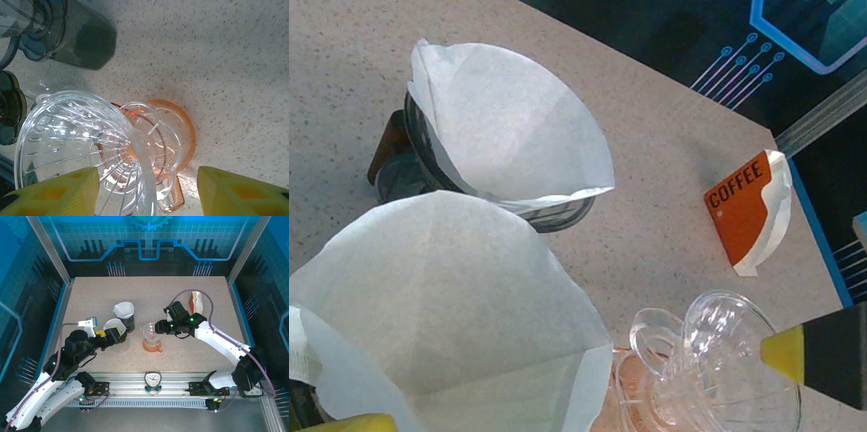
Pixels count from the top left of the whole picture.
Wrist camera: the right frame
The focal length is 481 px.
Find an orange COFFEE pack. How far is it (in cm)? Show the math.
Pixel: (747, 208)
Opposite edges: (740, 168), (773, 251)
Span in the image = sqrt((773 - 740)**2 + (251 - 168)**2) = 89 px
Real span ~ 11.8 cm
Distance from the camera = focal length * real span / span in the image = 481 * 11.8 / 89 = 63.8 cm
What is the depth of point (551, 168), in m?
0.274
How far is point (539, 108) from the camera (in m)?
0.270
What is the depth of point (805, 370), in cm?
27.5
